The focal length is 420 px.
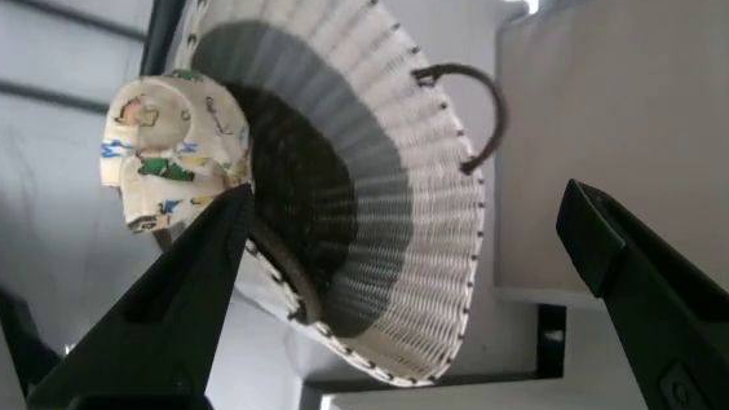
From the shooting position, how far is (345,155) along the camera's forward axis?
768mm

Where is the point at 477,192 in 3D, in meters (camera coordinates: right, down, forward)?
(0.152, -0.017, 0.557)

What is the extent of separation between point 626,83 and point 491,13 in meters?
0.463

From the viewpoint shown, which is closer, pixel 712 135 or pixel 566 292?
pixel 712 135

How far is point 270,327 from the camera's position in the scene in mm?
870

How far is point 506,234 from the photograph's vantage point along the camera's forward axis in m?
1.191

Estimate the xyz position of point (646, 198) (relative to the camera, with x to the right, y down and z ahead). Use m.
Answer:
(0.644, -0.015, 0.929)

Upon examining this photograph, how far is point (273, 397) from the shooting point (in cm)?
86.8

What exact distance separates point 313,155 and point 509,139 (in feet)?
2.218

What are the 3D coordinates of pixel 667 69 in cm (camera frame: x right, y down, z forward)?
(69.6, -31.2, 93.1)

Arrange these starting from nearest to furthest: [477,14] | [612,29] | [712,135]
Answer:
[712,135] < [612,29] < [477,14]

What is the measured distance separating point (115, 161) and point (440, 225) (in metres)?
0.429

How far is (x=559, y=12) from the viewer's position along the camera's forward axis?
45.03 inches

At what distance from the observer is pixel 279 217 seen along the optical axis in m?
0.827

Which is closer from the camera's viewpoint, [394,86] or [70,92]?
[394,86]

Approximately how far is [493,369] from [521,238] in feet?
1.276

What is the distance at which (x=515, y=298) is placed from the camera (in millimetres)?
1157

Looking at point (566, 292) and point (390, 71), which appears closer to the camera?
point (390, 71)

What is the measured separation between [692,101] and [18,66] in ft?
4.206

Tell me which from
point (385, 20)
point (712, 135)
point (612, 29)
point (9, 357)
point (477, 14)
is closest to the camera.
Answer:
point (385, 20)

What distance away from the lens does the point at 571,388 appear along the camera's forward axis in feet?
3.714

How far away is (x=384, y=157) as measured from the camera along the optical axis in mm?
692

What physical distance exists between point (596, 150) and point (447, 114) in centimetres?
68.1
